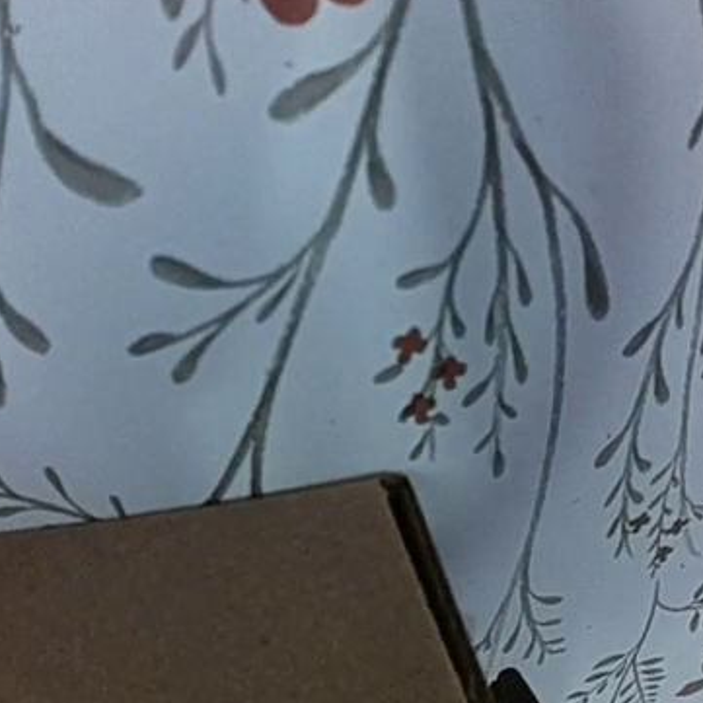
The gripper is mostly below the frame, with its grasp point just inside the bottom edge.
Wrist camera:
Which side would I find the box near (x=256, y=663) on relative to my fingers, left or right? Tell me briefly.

Pretty sure it's left.

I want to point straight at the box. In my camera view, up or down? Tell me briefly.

Shift up, then it points at the box.

